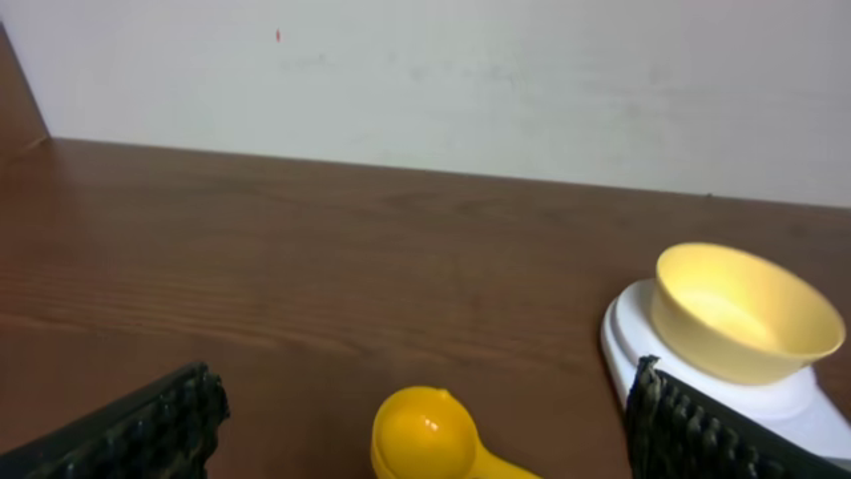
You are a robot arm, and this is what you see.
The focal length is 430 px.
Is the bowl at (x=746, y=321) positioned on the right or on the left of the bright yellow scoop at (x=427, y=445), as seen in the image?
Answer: right
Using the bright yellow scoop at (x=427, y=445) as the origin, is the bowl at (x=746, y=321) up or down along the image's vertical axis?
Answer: up
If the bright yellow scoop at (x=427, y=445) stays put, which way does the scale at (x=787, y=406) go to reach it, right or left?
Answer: left
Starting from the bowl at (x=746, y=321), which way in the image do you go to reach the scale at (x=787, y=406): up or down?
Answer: down
